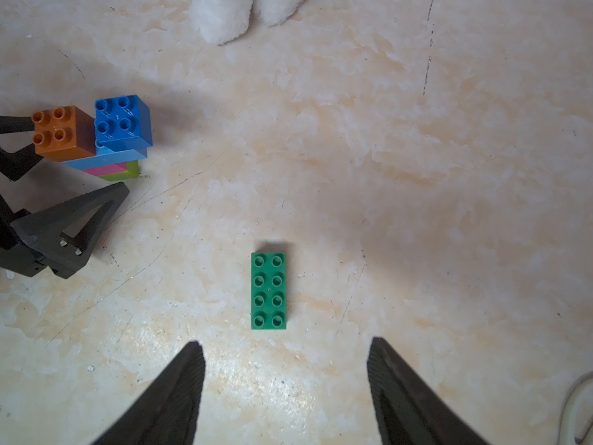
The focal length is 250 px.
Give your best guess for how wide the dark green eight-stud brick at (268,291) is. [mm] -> 32
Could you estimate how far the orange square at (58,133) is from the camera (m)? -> 0.187
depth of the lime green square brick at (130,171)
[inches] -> 9.7
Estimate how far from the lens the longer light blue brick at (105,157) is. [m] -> 0.206
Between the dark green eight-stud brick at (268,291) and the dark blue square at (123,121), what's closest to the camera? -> dark blue square
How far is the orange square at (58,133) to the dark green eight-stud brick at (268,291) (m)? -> 0.202
